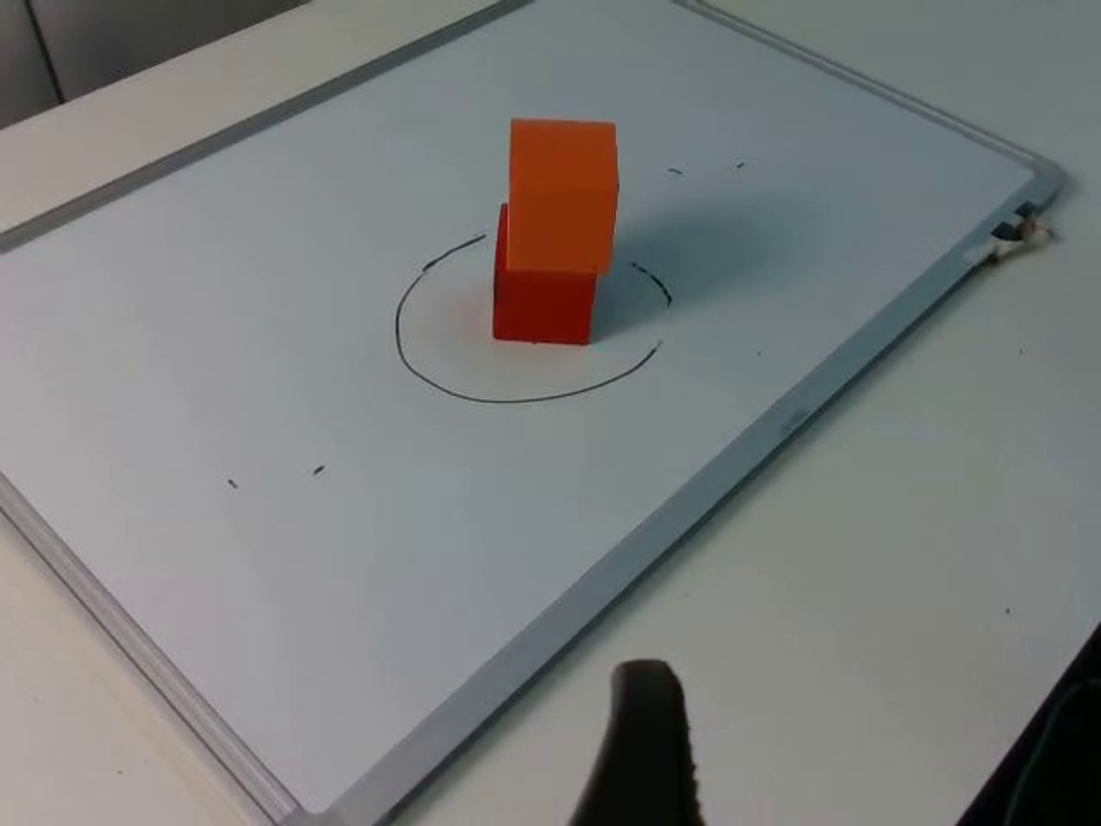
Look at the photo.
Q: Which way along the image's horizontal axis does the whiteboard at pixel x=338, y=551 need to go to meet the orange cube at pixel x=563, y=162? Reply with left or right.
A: right
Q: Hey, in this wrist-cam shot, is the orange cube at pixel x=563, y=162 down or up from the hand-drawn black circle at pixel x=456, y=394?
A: up
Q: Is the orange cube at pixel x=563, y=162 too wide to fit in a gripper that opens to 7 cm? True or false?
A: False.
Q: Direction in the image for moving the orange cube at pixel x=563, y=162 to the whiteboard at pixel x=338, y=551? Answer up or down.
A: down
